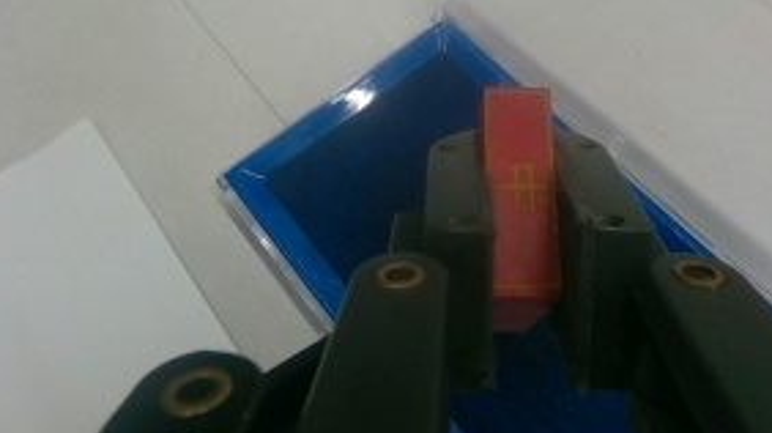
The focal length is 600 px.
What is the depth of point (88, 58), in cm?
20.8
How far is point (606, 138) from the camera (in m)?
0.185
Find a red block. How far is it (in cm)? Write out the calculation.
Location: (518, 108)
Edges: (515, 87), (528, 328)
Size in the image = sqrt((528 - 515)**2 + (328 - 87)**2) = 241 px
Physical size ~ 3.8 cm
Depth = focal length * physical size / size in the image = 600 * 3.8 / 241 = 9.5 cm
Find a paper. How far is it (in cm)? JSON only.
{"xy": [42, 302], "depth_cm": 16.7}
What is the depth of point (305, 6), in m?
0.215
